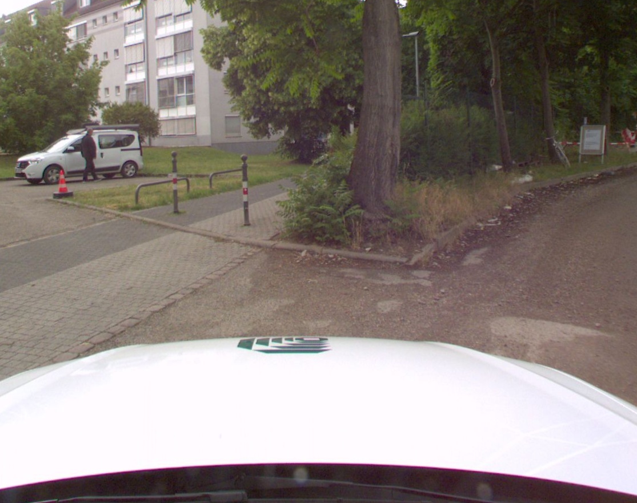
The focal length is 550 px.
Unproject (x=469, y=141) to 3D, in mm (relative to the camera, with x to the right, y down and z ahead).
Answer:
(3227, -2352, 12083)

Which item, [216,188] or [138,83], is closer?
[216,188]

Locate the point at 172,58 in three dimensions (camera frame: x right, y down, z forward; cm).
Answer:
(-1191, -1522, 4216)

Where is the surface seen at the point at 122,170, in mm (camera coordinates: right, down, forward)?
(-7078, -2793, 19304)

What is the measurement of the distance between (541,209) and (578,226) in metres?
1.44

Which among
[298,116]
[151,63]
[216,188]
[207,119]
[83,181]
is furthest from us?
[151,63]

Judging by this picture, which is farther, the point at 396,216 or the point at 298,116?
the point at 298,116

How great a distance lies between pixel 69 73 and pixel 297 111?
13.4 metres

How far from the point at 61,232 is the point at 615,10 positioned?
14123 millimetres

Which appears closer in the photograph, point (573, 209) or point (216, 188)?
point (573, 209)

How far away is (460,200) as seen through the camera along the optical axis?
27.0 ft

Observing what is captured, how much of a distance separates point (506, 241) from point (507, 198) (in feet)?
10.5

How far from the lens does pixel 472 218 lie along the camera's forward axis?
797 cm

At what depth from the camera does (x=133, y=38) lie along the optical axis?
135 ft

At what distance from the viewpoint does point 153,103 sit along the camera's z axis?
4067 centimetres

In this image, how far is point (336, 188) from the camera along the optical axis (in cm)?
717

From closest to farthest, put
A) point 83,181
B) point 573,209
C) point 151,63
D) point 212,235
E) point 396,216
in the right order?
point 396,216 < point 212,235 < point 573,209 < point 83,181 < point 151,63

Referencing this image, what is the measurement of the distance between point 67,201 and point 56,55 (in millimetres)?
20536

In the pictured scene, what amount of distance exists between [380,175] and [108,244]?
3666mm

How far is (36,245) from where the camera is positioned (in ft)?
23.9

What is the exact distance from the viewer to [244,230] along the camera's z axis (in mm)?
7886

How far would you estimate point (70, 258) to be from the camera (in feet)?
21.6

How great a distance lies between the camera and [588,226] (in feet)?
25.9
